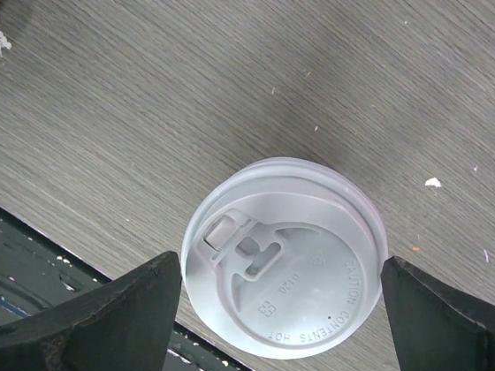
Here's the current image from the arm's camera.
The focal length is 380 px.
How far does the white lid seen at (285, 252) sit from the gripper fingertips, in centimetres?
0.5 cm.

